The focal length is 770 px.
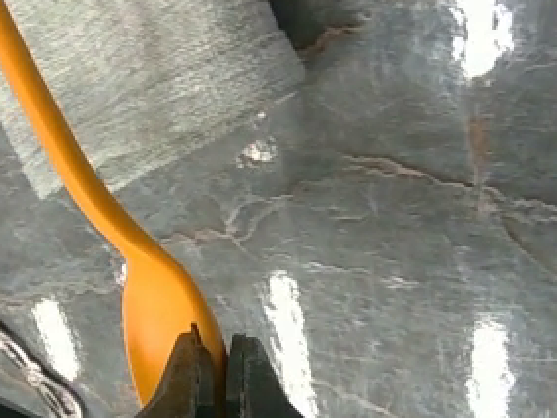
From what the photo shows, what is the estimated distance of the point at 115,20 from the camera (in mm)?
161

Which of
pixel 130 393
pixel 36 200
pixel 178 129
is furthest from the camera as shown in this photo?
pixel 130 393

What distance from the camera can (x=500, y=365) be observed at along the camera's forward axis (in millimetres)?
171

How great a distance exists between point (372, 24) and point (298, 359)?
0.318ft

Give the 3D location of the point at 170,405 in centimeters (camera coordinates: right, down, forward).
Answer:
(-1.5, 2.7, 10.4)

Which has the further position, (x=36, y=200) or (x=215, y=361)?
(x=36, y=200)

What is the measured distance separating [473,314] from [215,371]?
0.069 meters

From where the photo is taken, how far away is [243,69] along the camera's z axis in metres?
0.141

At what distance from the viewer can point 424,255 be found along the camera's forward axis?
0.168 m

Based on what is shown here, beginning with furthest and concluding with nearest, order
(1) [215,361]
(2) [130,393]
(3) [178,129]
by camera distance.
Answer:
(2) [130,393] > (3) [178,129] > (1) [215,361]

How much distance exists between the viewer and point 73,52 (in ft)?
0.578

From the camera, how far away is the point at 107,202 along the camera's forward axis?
5.56 inches

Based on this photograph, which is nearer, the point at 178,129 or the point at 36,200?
the point at 178,129

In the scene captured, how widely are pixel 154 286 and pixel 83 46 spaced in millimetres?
63

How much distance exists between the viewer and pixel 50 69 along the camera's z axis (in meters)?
0.182

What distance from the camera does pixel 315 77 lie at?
0.162m

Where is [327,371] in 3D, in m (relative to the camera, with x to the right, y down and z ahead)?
(0.013, 0.043, 0.204)

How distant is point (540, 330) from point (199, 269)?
9.2cm

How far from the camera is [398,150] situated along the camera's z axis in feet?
0.523

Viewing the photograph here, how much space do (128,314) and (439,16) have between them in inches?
3.19

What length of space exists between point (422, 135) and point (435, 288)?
0.036m

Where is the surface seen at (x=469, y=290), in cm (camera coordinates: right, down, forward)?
(4.1, 1.8, 16.6)
